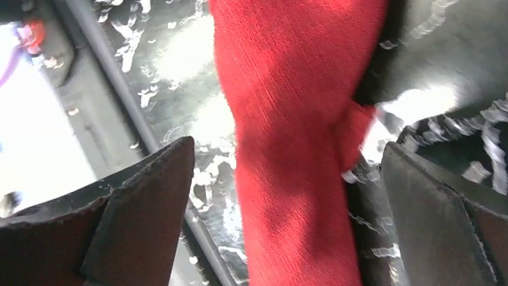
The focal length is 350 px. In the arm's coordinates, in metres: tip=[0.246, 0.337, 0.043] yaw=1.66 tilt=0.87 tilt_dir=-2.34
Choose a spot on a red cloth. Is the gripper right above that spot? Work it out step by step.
Red cloth: at (293, 50)
Going straight down, the gripper lands at: (283, 148)
Offset right in the picture ≈ 0.008 m
Offset up in the picture ≈ 0.042 m
Picture right, in the arm's axes = (cos(yaw), sin(yaw)) = (cos(1.66), sin(1.66)) = (-0.089, 0.996)
Picture up, in the arm's axes = (-sin(yaw), cos(yaw)) = (-0.996, -0.089)
Move = offset right × picture right + offset up × picture up = 0.008 × (-0.089, 0.996) + 0.042 × (-0.996, -0.089) = (-0.043, 0.004) m
Goal = tip + move = (0.246, 0.337) + (-0.043, 0.004) = (0.203, 0.341) m
Distance to move = √((-0.043)² + 0.004²) = 0.043 m
Lined up (within 0.02 m)? 0.043 ≥ 0.02, so no
